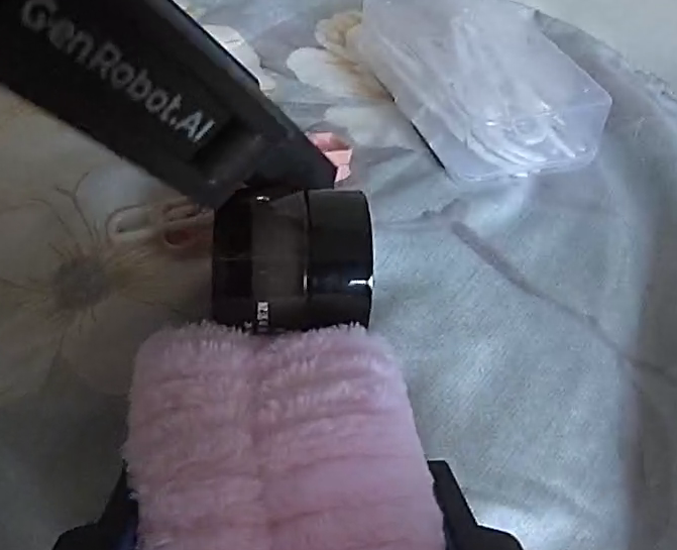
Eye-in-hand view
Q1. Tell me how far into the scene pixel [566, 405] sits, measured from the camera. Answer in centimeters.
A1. About 13.5 cm

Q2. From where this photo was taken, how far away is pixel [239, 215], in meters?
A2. About 0.125 m

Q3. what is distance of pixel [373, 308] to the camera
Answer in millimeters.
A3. About 146 mm

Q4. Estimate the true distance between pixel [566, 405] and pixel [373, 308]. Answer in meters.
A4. About 0.051 m

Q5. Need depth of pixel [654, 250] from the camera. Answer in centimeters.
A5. About 16.4 cm

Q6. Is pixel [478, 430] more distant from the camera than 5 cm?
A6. Yep

